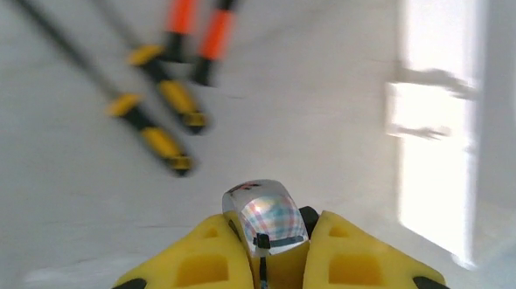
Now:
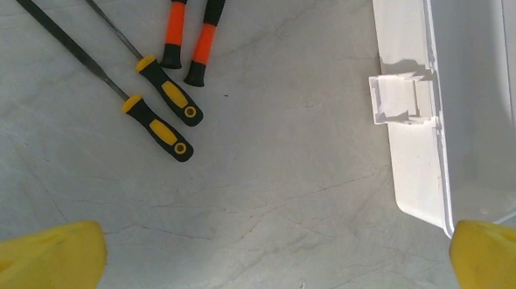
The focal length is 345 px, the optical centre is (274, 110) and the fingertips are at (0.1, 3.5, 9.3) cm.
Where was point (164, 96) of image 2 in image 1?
[163, 97]
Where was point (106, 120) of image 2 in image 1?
[89, 123]
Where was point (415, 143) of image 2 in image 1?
[436, 162]
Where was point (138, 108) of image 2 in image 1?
[132, 112]
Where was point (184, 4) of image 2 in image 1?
out of view
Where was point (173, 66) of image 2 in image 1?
[176, 60]
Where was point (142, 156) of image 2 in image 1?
[132, 169]
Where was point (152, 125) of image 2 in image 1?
[148, 133]
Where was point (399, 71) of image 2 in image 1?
[426, 81]
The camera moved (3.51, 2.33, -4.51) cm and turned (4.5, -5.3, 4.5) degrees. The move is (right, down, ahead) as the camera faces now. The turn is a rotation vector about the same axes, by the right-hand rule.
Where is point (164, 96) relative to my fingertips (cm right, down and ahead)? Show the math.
Match in image 1: (163, 97)
Lens distortion: small
Corrected for the turn = (163, 97) rotated by (-4.5, 5.3, -4.5) degrees = (198, 131)
Disparity in y = 131 - 96 = 35 px
Pixels from centre = 131 - 110 = 21 px
Depth = (focal length * move down - pixels from centre * move ahead) / disparity = (345 * 2.33 - 21 * (-4.51)) / 35 = (803.85 - (-94.71)) / 35 = 898.56 / 35 = 25.7 cm
Right of the camera = (x - centre x) * depth / focal length = (164 - 274) * 25.7 / 345 = -8.2 cm
Down from the camera = (y - centre y) * depth / focal length = (96 - 110) * 25.7 / 345 = -1.0 cm
From the fingertips = (right, down, depth) - fingertips = (-8.2, -1.0, 25.7) - (0.1, 3.5, 9.3) = (-8.3, -4.5, 16.4) cm
Between the fingers? no
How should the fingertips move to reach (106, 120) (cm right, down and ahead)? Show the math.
Match in image 1: (89, 123)
Lens distortion: small
Corrected for the turn = (89, 123) rotated by (-4.5, 5.3, -4.5) degrees = (130, 162)
Disparity in y = 162 - 120 = 42 px
Pixels from centre = 162 - 110 = 52 px
Depth = (focal length * move down - pixels from centre * move ahead) / disparity = (345 * 2.33 - 52 * (-4.51)) / 42 = (803.85 - (-234.52)) / 42 = 1038.37 / 42 = 24.7 cm
Right of the camera = (x - centre x) * depth / focal length = (106 - 274) * 24.7 / 345 = -12.0 cm
Down from the camera = (y - centre y) * depth / focal length = (120 - 110) * 24.7 / 345 = 0.7 cm
From the fingertips = (right, down, depth) - fingertips = (-12.0, 0.7, 24.7) - (0.1, 3.5, 9.3) = (-12.1, -2.8, 15.4) cm
Between the fingers? no
